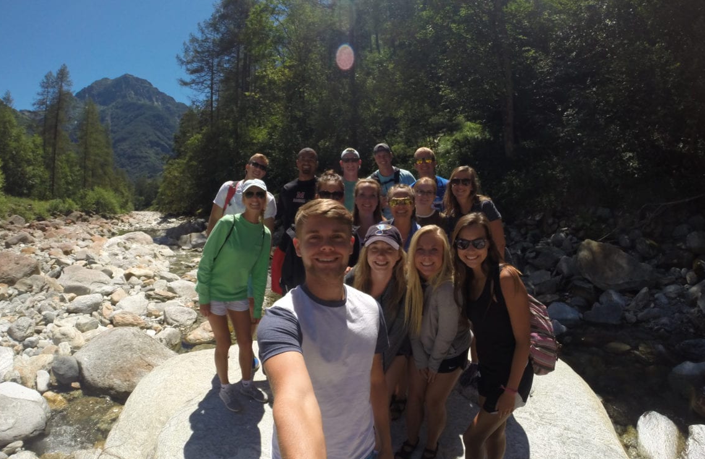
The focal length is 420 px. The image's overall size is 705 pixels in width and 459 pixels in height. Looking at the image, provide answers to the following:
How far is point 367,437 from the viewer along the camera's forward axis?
1.94 metres

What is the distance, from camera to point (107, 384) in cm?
601

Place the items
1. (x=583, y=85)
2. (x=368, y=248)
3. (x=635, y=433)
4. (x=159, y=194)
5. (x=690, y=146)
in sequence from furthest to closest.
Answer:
(x=159, y=194) > (x=583, y=85) > (x=690, y=146) > (x=635, y=433) > (x=368, y=248)

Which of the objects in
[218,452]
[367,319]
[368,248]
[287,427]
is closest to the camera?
[287,427]

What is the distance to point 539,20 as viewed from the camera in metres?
16.7

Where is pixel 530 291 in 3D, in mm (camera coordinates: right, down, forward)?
(4465, 1555, 10595)

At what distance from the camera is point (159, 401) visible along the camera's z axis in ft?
15.3

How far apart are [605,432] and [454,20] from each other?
54.7 feet

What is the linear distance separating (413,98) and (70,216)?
87.7 feet

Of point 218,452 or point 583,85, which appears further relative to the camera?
point 583,85

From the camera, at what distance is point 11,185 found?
1512 inches

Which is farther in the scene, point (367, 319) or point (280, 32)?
point (280, 32)

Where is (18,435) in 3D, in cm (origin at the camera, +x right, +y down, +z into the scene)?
(-395, 244, 502)

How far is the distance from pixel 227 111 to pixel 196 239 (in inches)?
555

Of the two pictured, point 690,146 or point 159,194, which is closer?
point 690,146

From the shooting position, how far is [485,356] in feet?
9.06

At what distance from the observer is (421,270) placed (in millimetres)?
2951

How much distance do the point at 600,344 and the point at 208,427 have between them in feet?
23.2

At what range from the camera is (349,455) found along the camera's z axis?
182 centimetres

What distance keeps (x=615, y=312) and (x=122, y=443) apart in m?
9.02

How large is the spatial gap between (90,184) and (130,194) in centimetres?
2046

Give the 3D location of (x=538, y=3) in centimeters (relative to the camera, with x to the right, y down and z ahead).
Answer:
(861, -1047, 1968)

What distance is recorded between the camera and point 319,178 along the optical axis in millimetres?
3995
